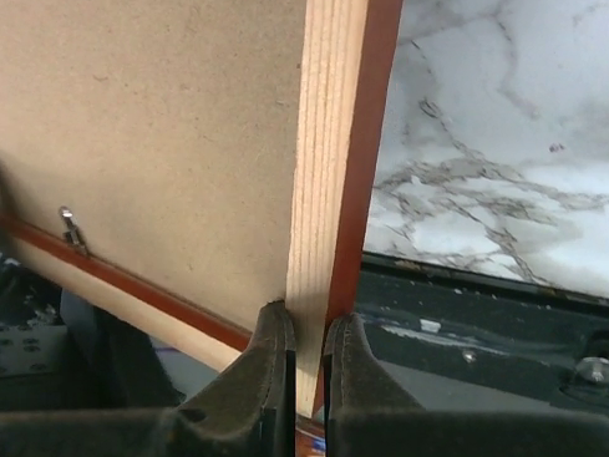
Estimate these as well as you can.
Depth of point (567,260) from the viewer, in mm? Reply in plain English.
Along the camera's viewing axis, point (567,260) is 292 mm out.
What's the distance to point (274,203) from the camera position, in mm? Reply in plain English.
The z-distance from the camera to point (274,203) is 134 mm.
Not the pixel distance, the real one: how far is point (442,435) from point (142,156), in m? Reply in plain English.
The vector from point (442,435) to point (142,156) has a length of 0.144 m.
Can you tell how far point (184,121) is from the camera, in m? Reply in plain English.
Point (184,121) appears at a camera distance of 0.142 m.
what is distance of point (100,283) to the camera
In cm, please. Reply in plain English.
Point (100,283) sits 18.8 cm from the camera.
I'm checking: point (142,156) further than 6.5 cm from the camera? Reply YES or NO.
YES
